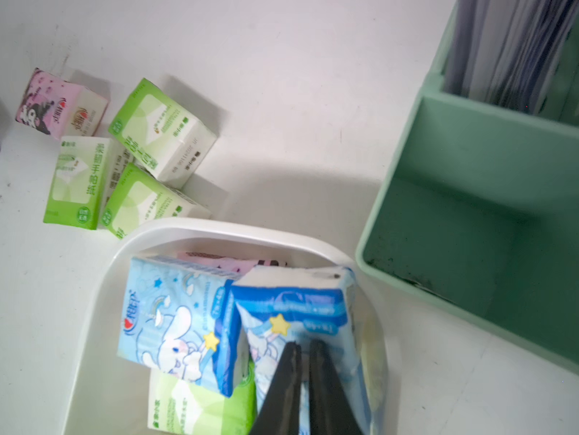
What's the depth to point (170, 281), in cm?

It's roughly 13.2 centimeters from the lens.

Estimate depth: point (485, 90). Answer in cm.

I'd say 9.2 centimeters.

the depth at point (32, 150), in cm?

27.2 centimeters from the camera.

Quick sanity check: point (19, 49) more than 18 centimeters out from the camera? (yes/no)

yes

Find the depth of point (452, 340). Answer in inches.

Estimated at 5.6 inches.

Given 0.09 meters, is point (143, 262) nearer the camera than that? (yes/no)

no

